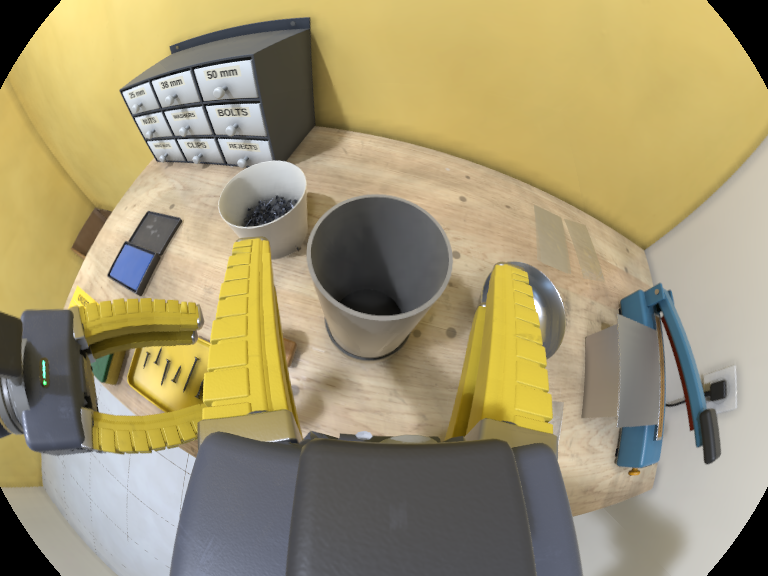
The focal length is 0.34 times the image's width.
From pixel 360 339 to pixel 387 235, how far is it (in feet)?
0.285

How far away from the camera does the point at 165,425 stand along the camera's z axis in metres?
0.106

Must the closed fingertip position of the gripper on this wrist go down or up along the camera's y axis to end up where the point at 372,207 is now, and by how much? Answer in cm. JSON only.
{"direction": "up", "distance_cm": 5.3}

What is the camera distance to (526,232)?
394 mm

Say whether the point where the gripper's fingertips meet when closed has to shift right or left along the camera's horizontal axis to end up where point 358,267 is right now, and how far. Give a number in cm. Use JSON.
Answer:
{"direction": "left", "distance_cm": 2.4}

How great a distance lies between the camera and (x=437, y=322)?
0.314 m

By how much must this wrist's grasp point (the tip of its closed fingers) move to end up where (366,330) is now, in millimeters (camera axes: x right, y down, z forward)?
(-9, 31, 11)

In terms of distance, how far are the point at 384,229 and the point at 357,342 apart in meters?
0.091

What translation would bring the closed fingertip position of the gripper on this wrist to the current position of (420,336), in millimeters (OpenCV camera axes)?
(45, 62, 158)

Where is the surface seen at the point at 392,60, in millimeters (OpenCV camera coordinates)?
(14, -365, 306)

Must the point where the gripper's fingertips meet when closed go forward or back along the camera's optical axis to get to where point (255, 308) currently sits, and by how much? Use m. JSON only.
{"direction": "back", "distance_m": 0.064}

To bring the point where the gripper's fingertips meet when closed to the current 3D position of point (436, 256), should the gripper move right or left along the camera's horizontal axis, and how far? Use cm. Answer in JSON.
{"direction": "right", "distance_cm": 3.9}

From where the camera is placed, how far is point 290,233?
0.289 metres

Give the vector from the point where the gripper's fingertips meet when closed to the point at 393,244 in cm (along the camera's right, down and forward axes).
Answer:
(1.0, -3.2, 7.3)

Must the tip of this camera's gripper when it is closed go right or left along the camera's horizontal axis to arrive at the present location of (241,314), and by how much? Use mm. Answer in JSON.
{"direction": "left", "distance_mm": 47}

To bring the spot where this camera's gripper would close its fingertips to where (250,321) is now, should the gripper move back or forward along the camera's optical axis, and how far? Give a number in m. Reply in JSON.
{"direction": "back", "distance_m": 0.069}

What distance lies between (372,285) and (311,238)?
6.27 inches

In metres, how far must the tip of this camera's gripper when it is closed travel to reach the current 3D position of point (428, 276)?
0.066

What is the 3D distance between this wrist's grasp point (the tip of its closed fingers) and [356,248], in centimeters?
8.7

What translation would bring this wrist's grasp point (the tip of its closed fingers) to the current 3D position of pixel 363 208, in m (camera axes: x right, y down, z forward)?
(-0.013, -0.052, 0.032)
